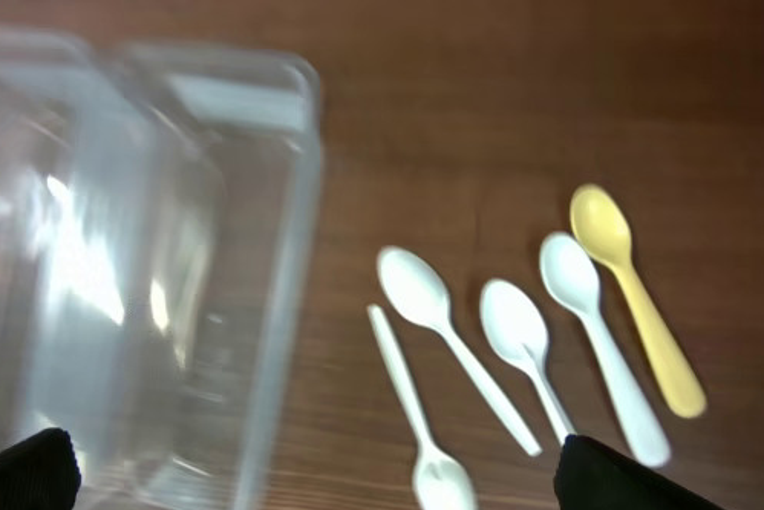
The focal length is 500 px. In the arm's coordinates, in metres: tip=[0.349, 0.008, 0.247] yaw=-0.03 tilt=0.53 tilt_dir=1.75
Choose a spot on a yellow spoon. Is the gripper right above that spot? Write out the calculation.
Yellow spoon: pixel (600, 227)
Spot straight below the gripper: (361, 354)
Gap right in the picture ≈ 0.162 m
Gap up in the picture ≈ 0.088 m
Picture right, in the arm's axes = (cos(yaw), sin(yaw)) = (cos(-0.03), sin(-0.03)) = (1.000, -0.030)
Picture up, in the arm's axes = (-sin(yaw), cos(yaw)) = (0.030, 1.000)
Move = gap right × picture right + gap up × picture up = 0.162 × (1.000, -0.030) + 0.088 × (0.030, 1.000) = (0.165, 0.083) m
New position = tip + move = (0.349, 0.008) + (0.165, 0.083) = (0.514, 0.091) m
Distance to move = √(0.165² + 0.083²) = 0.185 m
Lined up (within 0.02 m)? 0.185 ≥ 0.02, so no
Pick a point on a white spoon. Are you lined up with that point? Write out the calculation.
White spoon: pixel (570, 276)
Spot straight below the gripper: (361, 354)
Gap right in the picture ≈ 0.141 m
Gap up in the picture ≈ 0.054 m
Picture right, in the arm's axes = (cos(yaw), sin(yaw)) = (cos(-0.03), sin(-0.03)) = (1.000, -0.030)
Picture up, in the arm's axes = (-sin(yaw), cos(yaw)) = (0.030, 1.000)
Move = gap right × picture right + gap up × picture up = 0.141 × (1.000, -0.030) + 0.054 × (0.030, 1.000) = (0.143, 0.050) m
New position = tip + move = (0.349, 0.008) + (0.143, 0.050) = (0.492, 0.058) m
Distance to move = √(0.143² + 0.050²) = 0.151 m
Lined up (within 0.02 m)? 0.151 ≥ 0.02, so no
